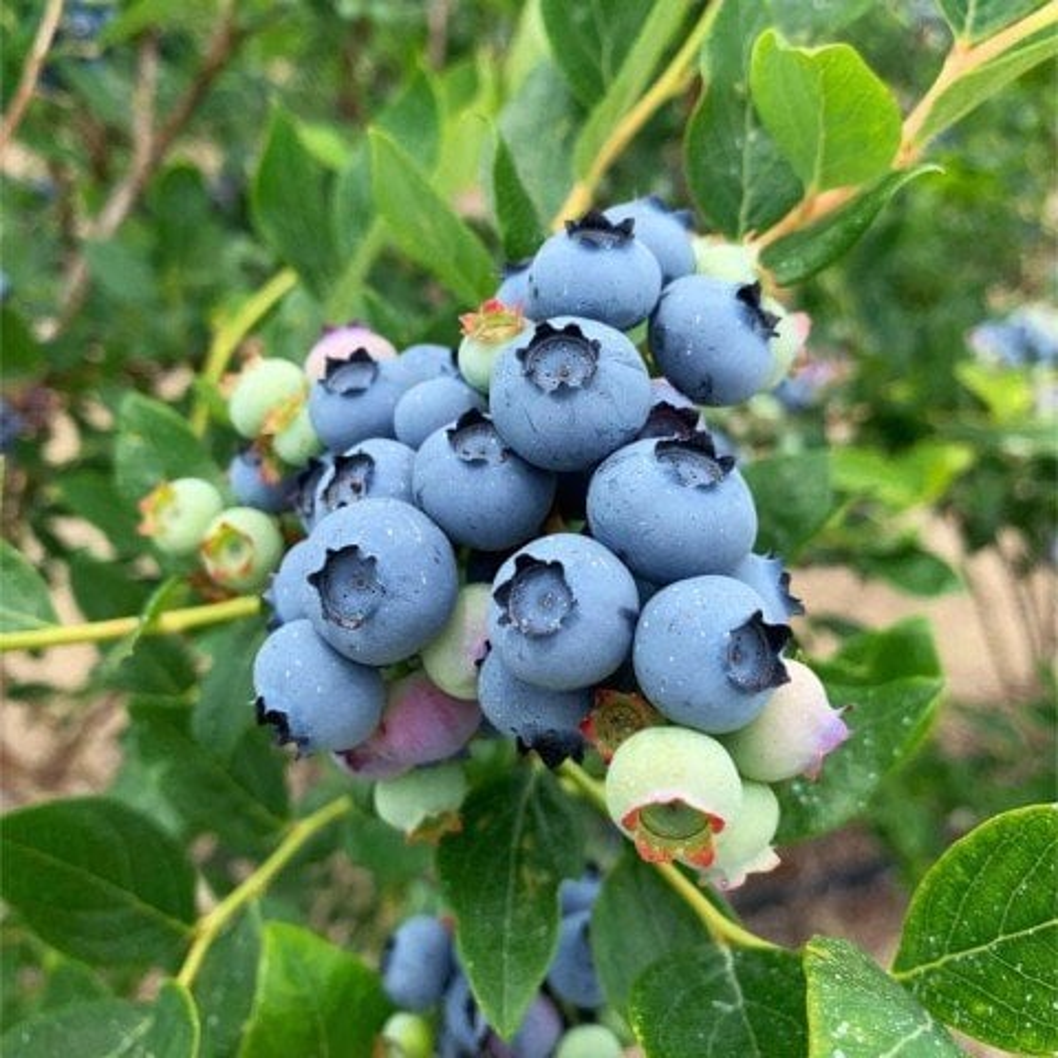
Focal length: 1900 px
Operator: Would the blueberry cluster at [543, 543] go between two walls 10 centimetres apart?
Robot: Yes.
Operator: Judging by the image, how wide do you think the blueberry at [563, 611] is?
Robot: Roughly 1.5 centimetres.
Operator: From the camera's point of view, which is nearer: the unripe green berry at [673, 794] or the stem at [675, 876]?
Robot: The unripe green berry.
Operator: How far is the green leaf at [510, 889] from where the picture was taken?
Robot: Roughly 22.4 centimetres.
